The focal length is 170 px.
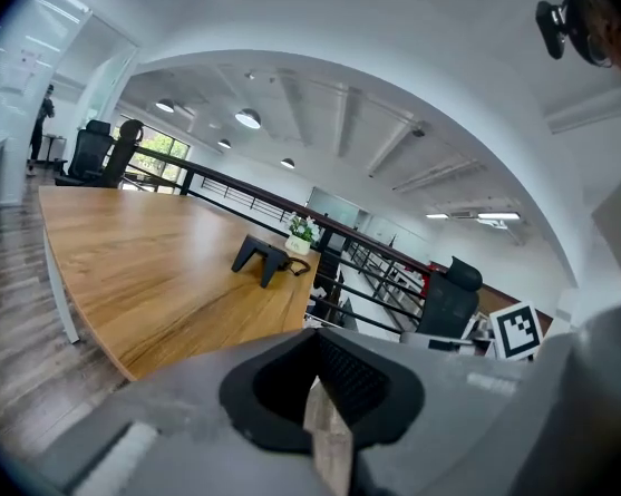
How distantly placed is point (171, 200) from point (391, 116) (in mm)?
3893

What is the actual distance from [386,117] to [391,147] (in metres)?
0.935

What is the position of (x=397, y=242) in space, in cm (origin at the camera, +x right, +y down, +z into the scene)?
(326.5, -19.4, 592.0)

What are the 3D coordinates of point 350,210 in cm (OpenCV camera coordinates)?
(154.8, -145.7, 628.6)

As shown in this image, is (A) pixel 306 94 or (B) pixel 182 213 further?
(A) pixel 306 94

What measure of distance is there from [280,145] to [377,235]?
497.7 centimetres

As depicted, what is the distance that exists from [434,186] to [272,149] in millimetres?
5715

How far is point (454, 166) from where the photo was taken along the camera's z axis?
2922 mm

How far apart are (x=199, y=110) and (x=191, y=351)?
6487mm

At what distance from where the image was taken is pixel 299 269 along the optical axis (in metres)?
0.649

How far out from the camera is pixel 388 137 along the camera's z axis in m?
3.450

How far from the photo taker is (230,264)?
1.472 ft

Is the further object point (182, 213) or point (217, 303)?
point (182, 213)

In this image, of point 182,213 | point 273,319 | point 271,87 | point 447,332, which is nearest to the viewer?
point 273,319

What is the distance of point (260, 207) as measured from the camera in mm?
6041

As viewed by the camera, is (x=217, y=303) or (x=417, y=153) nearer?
(x=217, y=303)

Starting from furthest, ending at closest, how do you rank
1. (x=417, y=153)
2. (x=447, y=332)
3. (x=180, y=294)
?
(x=417, y=153)
(x=447, y=332)
(x=180, y=294)

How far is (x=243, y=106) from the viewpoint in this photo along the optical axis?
3.882 meters

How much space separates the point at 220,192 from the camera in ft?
20.590

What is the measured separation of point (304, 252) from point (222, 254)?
0.442 meters

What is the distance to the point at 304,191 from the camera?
20.188 ft

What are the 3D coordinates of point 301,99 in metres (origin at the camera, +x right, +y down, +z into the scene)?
(-0.221, -3.633, 3.297)

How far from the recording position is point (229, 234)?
0.671m
